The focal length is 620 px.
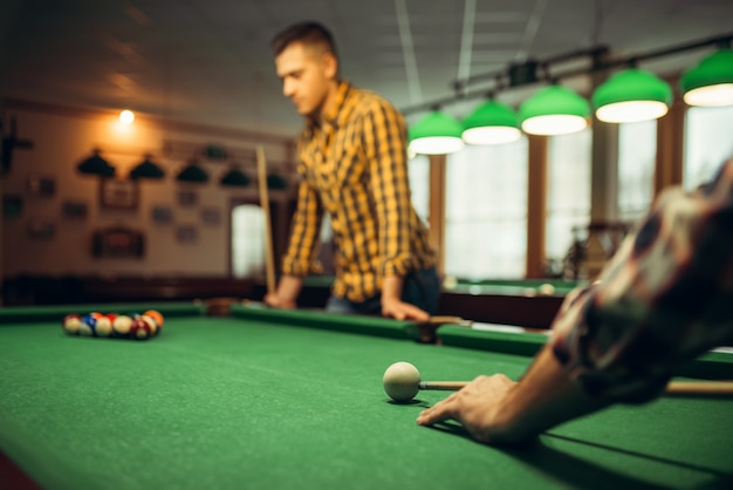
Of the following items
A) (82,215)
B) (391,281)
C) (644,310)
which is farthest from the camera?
(82,215)

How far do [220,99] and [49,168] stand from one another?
293cm

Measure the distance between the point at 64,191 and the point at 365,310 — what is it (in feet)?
27.2

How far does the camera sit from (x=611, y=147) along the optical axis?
319 inches

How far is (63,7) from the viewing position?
5.54 meters

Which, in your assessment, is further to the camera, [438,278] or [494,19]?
[494,19]

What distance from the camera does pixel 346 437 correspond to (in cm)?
94

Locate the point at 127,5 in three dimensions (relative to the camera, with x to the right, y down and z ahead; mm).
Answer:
(-2120, -2120, 5504)

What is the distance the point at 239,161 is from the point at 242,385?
10314 millimetres

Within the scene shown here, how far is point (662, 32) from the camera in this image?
631cm

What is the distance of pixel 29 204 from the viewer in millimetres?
9320

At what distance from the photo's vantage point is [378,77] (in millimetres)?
7715

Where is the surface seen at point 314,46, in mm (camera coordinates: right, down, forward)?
(-223, -848, 2656)

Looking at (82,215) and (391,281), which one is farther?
(82,215)

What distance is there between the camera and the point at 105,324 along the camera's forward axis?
2264 mm

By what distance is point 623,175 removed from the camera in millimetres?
8305

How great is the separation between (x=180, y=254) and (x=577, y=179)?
658cm

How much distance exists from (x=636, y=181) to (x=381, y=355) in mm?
7382

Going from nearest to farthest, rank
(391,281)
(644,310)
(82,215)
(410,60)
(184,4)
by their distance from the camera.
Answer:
(644,310), (391,281), (184,4), (410,60), (82,215)

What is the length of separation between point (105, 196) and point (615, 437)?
10.1 m

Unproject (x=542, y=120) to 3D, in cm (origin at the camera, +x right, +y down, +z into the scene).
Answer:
(127, -90, 449)

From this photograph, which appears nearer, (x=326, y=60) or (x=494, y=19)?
(x=326, y=60)

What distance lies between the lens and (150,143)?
1027 centimetres
